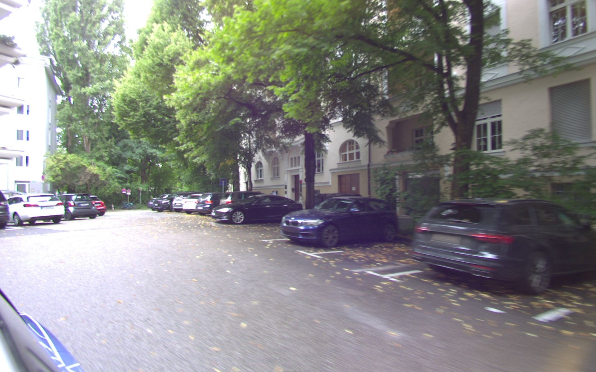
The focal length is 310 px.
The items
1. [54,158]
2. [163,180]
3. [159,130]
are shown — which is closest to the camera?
[159,130]

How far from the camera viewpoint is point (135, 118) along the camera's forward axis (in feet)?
72.3

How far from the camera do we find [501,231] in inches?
168

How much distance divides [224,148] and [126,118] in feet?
43.1

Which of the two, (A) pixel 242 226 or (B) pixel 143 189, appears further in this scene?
(B) pixel 143 189

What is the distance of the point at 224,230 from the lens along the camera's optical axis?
40.5ft

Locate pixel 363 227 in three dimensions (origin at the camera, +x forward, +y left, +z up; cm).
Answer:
(915, -208, -121)

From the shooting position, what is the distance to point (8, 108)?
55.9 ft

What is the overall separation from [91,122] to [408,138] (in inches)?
1437

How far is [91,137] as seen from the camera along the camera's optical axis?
37.4 meters

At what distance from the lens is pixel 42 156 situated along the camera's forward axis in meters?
34.4

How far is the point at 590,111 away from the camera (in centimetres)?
1173

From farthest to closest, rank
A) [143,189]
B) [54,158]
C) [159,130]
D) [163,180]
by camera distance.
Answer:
[163,180] > [143,189] > [54,158] > [159,130]

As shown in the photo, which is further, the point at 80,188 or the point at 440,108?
the point at 80,188

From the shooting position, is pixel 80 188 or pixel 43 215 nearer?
pixel 43 215

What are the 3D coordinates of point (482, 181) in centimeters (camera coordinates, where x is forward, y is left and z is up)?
(877, -535, 10)

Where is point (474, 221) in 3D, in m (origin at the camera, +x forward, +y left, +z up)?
(4.69, -2.74, -0.54)

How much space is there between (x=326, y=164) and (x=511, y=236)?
69.3 feet

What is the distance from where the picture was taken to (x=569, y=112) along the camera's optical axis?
484 inches

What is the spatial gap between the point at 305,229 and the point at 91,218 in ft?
54.1

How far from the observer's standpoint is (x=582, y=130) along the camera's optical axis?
11915 mm

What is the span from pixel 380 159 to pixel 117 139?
131ft

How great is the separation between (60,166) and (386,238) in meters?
38.1
